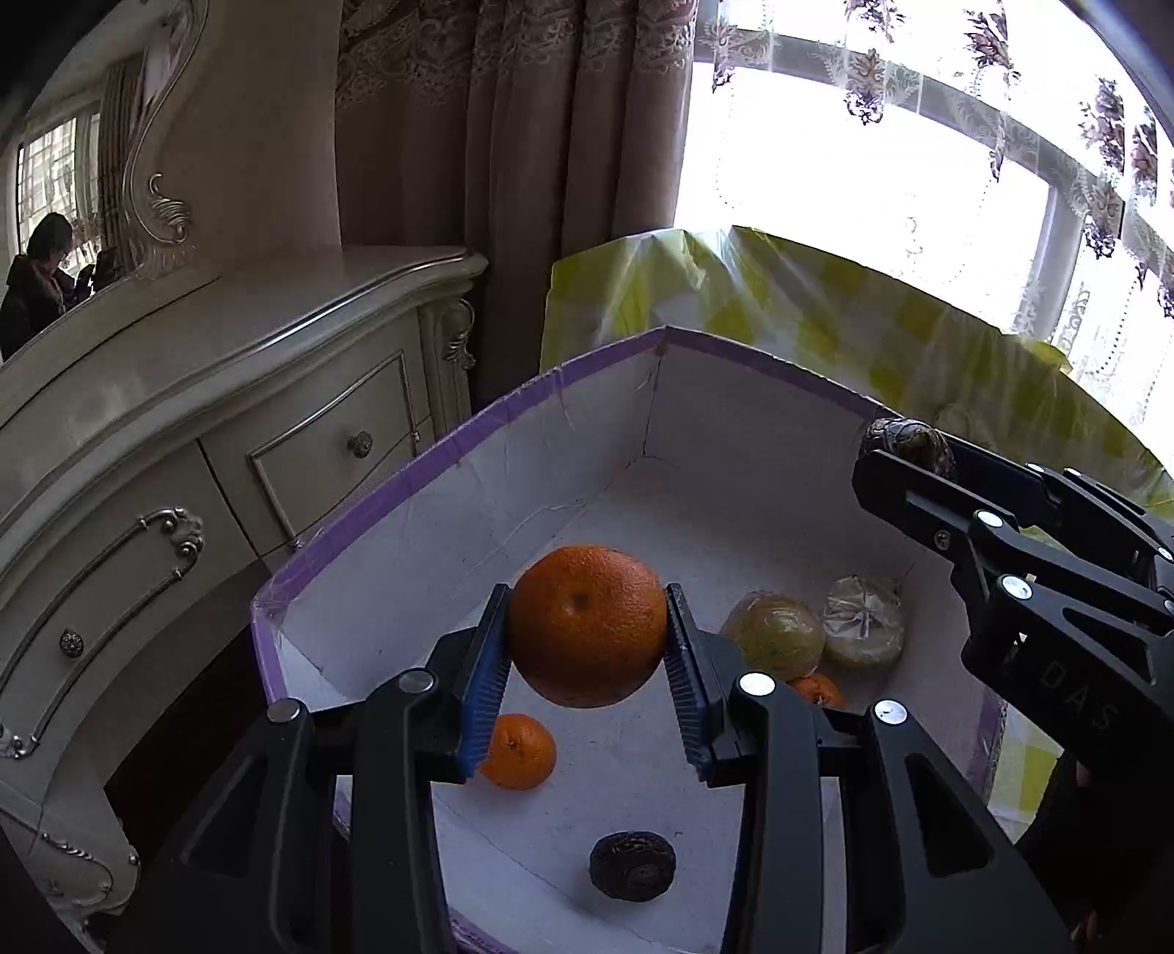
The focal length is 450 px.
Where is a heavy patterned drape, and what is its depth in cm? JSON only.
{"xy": [515, 130], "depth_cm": 36.7}
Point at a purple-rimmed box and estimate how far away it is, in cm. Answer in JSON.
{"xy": [690, 452], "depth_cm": 34.8}
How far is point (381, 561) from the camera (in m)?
0.178
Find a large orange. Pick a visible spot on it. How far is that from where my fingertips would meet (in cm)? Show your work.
Where the fingertips would meet: pixel (589, 605), depth ≈ 13.1 cm
Large orange: pixel (588, 614), depth ≈ 9.6 cm
Ahead = object depth − fingertip depth = 9.6 − 13.1 = -3.5 cm
Right of the fingertips ≈ 0.0 cm
Down from the fingertips ≈ -0.7 cm
Distance = √(ahead² + right² + down²) = √((-3.5)² + 0.0² + (-0.7)²) = 3.6 cm
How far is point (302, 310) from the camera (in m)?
0.309
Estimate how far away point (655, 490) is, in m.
0.344
